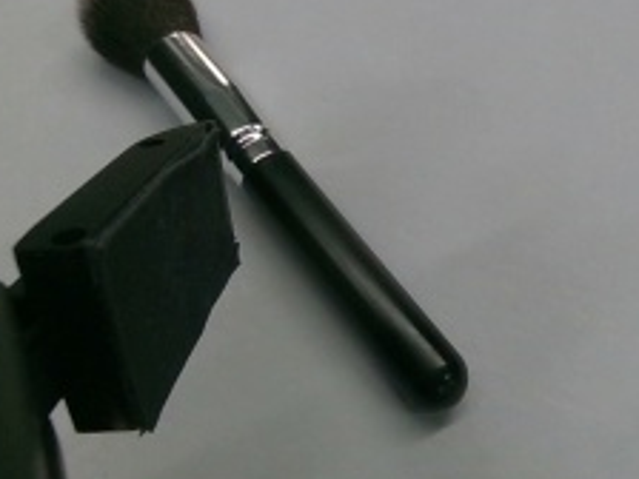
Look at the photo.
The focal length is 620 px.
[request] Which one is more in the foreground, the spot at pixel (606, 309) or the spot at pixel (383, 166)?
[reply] spot at pixel (606, 309)
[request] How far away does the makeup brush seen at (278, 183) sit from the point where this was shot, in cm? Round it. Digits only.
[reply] 16
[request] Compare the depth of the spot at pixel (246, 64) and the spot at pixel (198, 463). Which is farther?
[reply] spot at pixel (246, 64)
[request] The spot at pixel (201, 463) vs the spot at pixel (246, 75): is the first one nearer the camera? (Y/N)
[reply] Y
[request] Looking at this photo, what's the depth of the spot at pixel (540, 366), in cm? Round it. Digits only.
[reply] 15
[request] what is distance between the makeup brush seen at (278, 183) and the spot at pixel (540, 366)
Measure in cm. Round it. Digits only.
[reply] 8
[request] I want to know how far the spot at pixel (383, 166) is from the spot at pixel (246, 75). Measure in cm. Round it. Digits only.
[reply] 6
